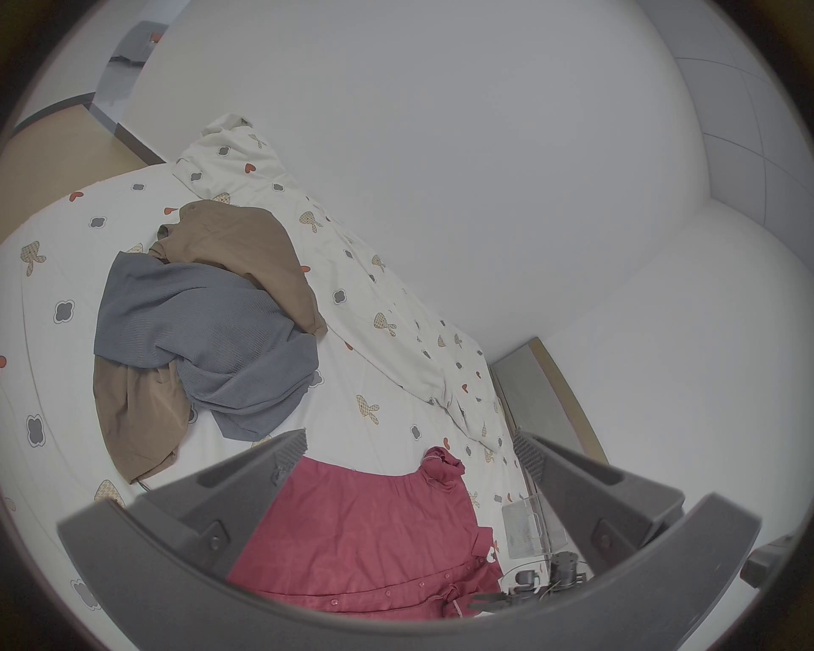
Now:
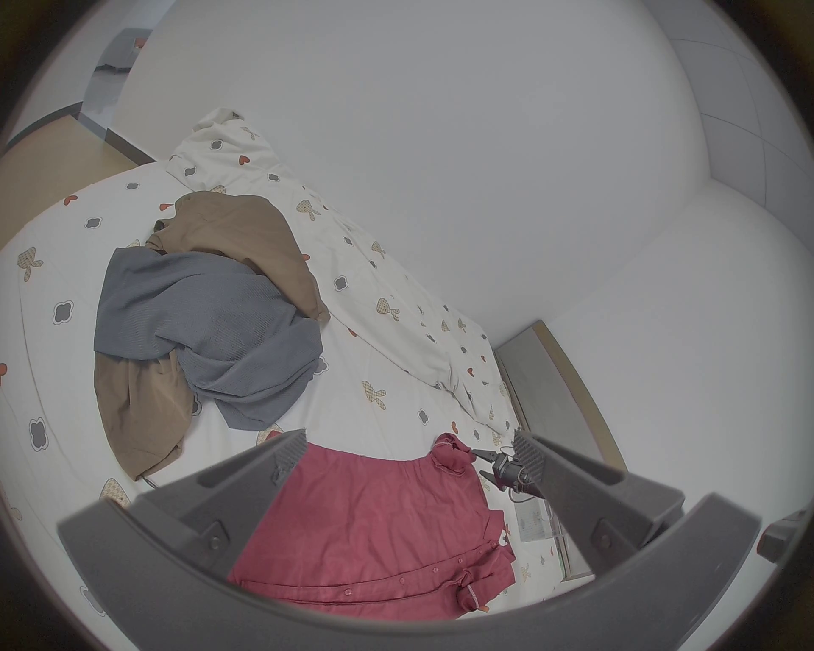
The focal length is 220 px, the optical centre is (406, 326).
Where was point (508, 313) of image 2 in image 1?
[505, 330]
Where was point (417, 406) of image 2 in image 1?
[410, 421]
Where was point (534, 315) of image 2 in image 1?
[530, 332]
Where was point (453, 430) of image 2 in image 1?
[444, 445]
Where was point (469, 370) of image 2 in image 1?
[464, 386]
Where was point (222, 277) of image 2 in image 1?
[223, 291]
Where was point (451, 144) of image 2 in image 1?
[454, 162]
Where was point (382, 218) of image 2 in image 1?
[383, 233]
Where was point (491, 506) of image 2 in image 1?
[480, 523]
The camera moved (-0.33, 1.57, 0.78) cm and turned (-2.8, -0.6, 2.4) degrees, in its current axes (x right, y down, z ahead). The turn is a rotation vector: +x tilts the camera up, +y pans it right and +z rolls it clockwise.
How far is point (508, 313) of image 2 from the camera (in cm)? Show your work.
Match in image 1: (505, 330)
Lens distortion: small
With the camera's turn undone = (505, 330) rotated by (2.8, 0.6, -2.4) degrees = (508, 315)
Shift in y = 315 - 313 = 2 px, too small to triangulate
Depth by eye ~ 131.9 cm
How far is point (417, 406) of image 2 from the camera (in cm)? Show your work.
Match in image 1: (410, 421)
Lens distortion: small
With the camera's turn undone = (410, 421) rotated by (2.8, 0.6, -2.4) degrees = (416, 408)
Shift in y = 408 - 406 = 2 px, too small to triangulate
Depth by eye ~ 61.4 cm
